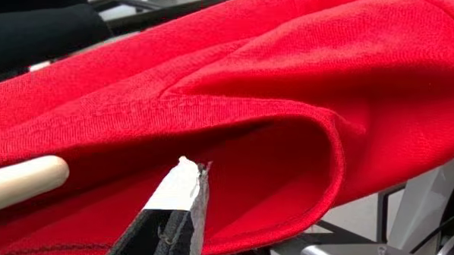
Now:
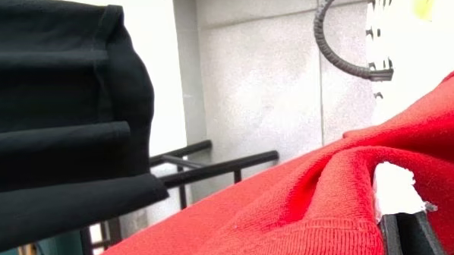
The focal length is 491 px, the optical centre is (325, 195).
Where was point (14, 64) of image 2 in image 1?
out of view
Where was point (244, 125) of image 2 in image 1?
out of view
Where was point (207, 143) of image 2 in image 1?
out of view
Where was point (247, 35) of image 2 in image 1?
out of view
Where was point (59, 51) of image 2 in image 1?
out of view
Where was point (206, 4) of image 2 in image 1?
out of view
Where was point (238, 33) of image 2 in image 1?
out of view
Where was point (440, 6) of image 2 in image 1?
out of view
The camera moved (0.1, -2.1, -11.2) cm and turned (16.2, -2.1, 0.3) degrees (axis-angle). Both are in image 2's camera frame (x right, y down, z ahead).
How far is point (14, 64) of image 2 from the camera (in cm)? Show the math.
In image 1: out of view, so can't triangulate
Depth by eye ≈ 64.0 cm
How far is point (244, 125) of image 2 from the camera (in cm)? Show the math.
In image 1: out of view, so can't triangulate
Depth by eye ≈ 152.5 cm
